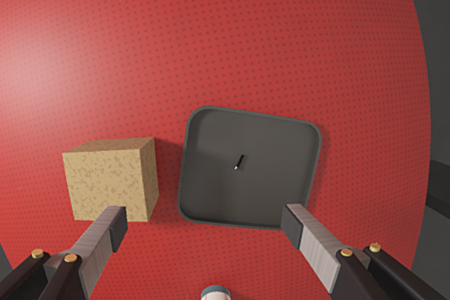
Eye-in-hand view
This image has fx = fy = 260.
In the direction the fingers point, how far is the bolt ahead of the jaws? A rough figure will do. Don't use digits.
one hundred fifty-seven millimetres
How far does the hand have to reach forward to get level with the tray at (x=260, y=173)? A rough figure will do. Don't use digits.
one hundred sixty-one millimetres
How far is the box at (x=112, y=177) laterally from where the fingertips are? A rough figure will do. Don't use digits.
left: eighty-two millimetres
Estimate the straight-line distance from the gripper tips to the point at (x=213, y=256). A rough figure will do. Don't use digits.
two hundred twenty millimetres
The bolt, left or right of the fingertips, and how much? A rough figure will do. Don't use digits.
right: forty-seven millimetres
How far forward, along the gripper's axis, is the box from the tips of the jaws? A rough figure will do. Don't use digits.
ninety-seven millimetres
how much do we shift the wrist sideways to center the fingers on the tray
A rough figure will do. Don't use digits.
right: seventy-four millimetres
